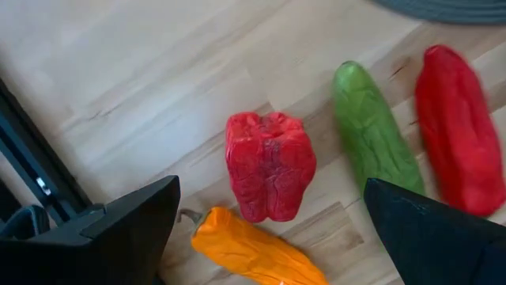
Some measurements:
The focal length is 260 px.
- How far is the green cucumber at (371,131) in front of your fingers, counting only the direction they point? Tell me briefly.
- Estimated 6.6 centimeters.
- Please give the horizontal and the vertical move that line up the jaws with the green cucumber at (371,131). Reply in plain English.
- 6.8 centimeters to the right and 0.6 centimeters up in the gripper's frame.
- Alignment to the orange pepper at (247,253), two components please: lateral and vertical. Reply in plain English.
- 1.6 centimeters to the left and 8.6 centimeters down to line up with the orange pepper at (247,253).
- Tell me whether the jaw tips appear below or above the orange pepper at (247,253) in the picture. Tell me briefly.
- The jaw tips appear above the orange pepper at (247,253) in the picture.
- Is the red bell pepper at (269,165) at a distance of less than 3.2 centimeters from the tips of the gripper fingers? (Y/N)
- N.
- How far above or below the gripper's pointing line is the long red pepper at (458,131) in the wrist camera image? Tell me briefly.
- Target offset 0.5 centimeters up.
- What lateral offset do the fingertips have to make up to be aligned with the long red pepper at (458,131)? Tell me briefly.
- Approximately 12.9 centimeters to the right.
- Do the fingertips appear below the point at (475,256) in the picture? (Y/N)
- N.
